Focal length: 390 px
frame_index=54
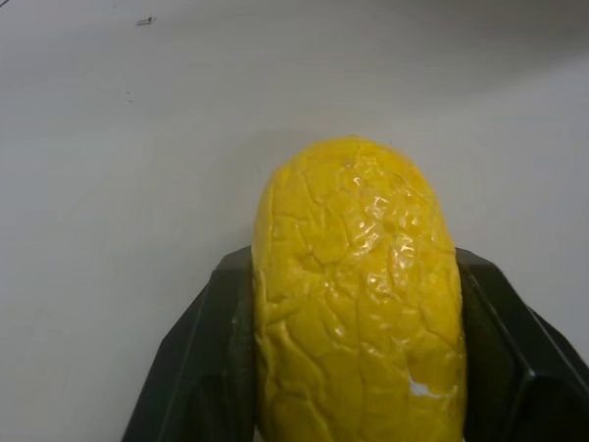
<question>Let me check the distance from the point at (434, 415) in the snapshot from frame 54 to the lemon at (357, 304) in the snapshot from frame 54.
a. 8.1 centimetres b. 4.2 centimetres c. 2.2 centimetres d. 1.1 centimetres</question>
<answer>c</answer>
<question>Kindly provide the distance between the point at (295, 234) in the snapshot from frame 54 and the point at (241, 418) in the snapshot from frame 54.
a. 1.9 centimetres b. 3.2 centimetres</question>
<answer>b</answer>
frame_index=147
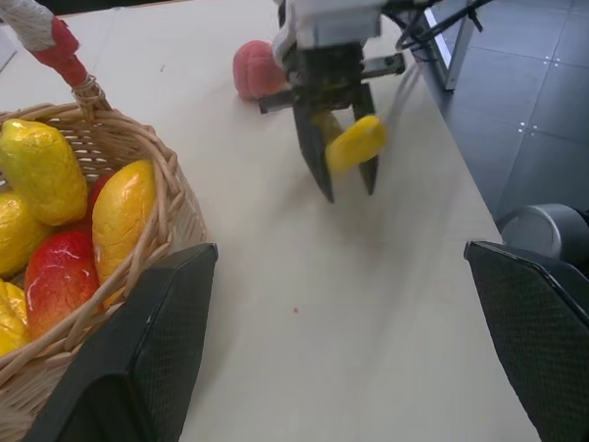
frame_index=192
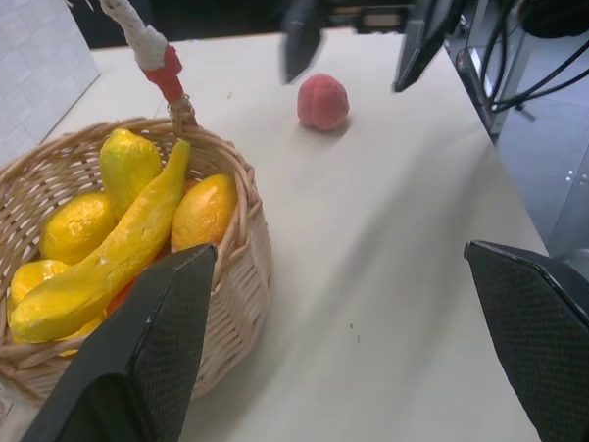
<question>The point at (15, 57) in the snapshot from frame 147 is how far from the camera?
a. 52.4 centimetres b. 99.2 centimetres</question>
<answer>a</answer>
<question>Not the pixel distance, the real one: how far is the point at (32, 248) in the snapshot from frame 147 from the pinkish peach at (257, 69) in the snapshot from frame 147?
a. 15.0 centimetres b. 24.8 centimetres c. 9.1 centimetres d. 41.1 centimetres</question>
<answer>b</answer>
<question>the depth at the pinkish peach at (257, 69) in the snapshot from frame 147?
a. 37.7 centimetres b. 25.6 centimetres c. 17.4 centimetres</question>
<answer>a</answer>
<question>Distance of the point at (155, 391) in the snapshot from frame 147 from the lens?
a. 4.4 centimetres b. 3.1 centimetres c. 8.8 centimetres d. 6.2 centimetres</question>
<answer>d</answer>
